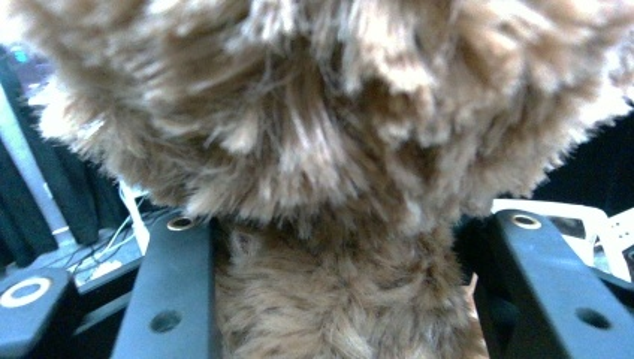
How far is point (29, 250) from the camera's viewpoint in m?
1.67

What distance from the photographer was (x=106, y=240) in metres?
1.80

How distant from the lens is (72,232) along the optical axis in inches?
68.77

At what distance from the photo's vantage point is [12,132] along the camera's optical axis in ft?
4.90

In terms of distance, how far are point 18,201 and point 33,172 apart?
166mm

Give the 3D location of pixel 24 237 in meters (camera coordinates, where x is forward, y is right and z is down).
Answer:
(1.655, -1.504, 0.294)

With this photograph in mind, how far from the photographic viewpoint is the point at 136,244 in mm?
1749

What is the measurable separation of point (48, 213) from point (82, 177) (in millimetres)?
246

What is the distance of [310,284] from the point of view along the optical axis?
7.3cm

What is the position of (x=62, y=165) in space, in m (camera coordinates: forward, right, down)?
(1.612, -1.279, -0.073)

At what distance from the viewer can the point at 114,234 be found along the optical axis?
6.015 feet

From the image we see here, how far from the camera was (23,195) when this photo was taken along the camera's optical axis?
1.60 m

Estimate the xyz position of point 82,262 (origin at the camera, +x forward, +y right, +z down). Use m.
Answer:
(1.634, -1.189, 0.420)

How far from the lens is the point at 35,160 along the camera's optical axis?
1569 mm
